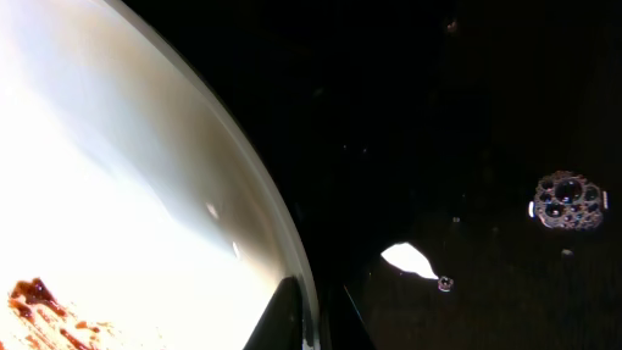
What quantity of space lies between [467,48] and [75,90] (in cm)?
8.5

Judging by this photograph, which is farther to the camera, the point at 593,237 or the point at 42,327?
the point at 42,327

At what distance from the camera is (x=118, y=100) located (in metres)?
0.087

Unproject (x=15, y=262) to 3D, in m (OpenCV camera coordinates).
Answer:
(-0.089, 0.026, 0.117)

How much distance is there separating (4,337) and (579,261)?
17.1 cm

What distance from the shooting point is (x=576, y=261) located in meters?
0.090

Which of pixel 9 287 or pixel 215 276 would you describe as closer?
pixel 215 276

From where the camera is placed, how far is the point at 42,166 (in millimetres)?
101

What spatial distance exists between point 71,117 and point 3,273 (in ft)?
0.211

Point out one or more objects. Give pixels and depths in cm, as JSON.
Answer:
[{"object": "wet tray", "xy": [506, 94], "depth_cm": 7.7}, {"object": "plate", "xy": [81, 168], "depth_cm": 9.8}]

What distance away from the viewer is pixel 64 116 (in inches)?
3.65

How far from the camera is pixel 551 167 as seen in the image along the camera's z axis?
8.2 cm

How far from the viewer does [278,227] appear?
0.306 ft

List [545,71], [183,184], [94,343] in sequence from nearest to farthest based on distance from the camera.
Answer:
[545,71], [183,184], [94,343]

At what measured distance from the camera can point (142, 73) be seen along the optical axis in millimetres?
83

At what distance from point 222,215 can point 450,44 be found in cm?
6.2

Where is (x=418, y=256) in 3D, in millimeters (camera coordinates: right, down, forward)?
(26, 19, 95)

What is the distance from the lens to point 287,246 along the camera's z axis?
9.4 cm
